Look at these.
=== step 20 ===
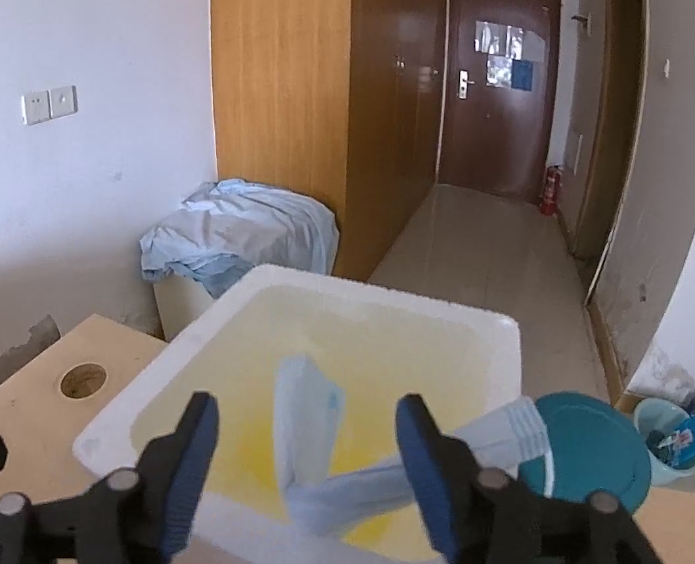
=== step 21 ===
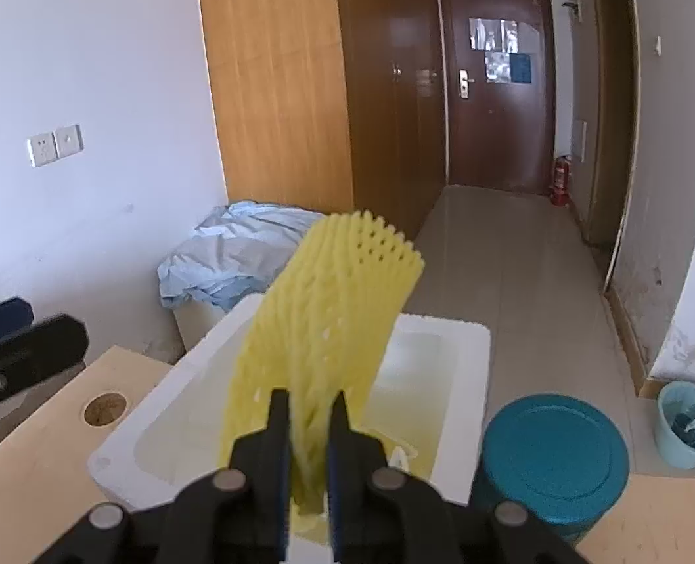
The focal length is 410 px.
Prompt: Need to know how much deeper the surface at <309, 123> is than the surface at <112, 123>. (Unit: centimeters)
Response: The gap is 35.5cm.

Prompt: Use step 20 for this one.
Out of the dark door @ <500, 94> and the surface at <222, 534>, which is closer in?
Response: That's the surface at <222, 534>.

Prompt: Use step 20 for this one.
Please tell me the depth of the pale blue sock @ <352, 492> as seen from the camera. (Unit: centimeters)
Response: 12.1cm, roughly.

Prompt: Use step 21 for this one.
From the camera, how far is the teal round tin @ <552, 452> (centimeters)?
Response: Roughly 17.7cm.

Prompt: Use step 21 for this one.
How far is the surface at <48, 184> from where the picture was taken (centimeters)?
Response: The surface at <48, 184> sits about 91.2cm away.

